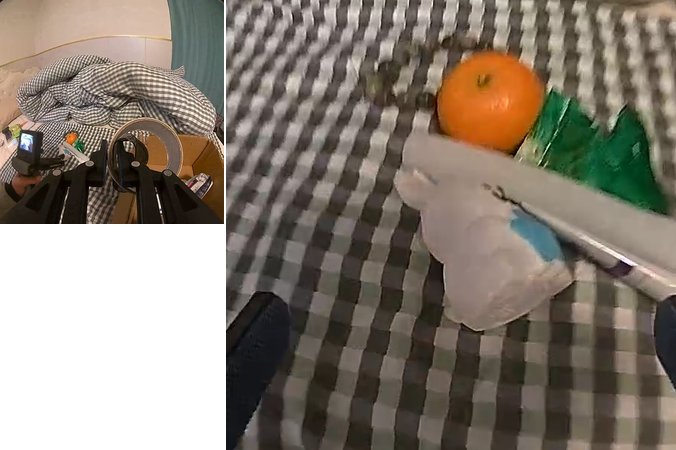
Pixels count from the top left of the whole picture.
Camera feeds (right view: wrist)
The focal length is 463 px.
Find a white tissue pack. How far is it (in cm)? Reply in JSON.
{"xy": [489, 255], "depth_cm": 16.2}
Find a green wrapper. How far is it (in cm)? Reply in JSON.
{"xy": [594, 150], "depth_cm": 20.9}
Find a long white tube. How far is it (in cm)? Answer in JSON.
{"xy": [608, 225], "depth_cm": 18.7}
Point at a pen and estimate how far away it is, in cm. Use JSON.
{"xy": [620, 264], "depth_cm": 18.2}
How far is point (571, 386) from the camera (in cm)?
16.4
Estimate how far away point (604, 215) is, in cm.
19.0
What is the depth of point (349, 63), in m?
0.292
